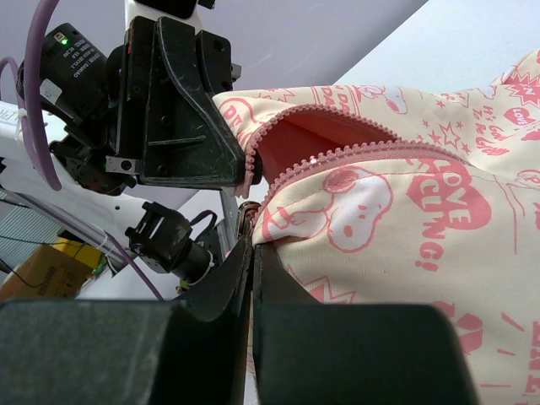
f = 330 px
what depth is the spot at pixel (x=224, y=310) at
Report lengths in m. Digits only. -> 0.068
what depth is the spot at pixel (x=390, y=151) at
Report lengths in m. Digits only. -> 0.144
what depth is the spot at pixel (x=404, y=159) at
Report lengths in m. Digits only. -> 0.145
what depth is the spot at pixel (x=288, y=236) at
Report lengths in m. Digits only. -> 0.131
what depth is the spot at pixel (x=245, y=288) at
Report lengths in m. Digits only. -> 0.088
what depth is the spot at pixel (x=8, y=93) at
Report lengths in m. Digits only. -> 0.577
